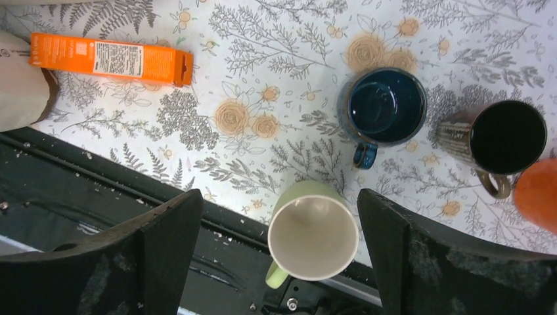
Printed on a clear overhead transparency and flipped over, which side of the orange cup would the pale green mug located at (314,233) show up on, left or right?
Answer:
right
Putting the orange cup and the pale green mug located at (314,233) in a lunchbox without changing their sideways order in the image, on which side does the pale green mug located at (314,233) end up: left or right?
Answer:
left
If this image loads line by line from the top down, which of the pale green mug located at (314,233) or the brown mug located at (492,136) appears on screen first?
Answer:
the brown mug
Is the brown mug located at (492,136)'s pixel column index in the image higher than the dark blue mug located at (381,98)'s?
Answer:
yes
Sweeping sideways from the photo's centre, which direction gets you to the brown mug located at (492,136) before you hit the edge, right or left?
Answer:
right
The dark blue mug located at (381,98) would end up on which side, right or left, if the picture were turned through 360°?
Answer:
right
